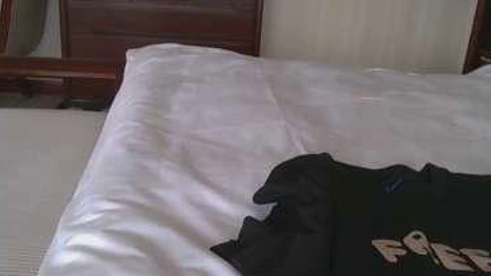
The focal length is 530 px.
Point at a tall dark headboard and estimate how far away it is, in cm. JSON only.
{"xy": [119, 4], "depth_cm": 297.9}
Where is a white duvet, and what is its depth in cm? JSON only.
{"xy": [204, 121], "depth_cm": 97.9}
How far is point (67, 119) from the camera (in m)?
1.503
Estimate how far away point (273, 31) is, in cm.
361.7
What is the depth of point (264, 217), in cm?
62.1
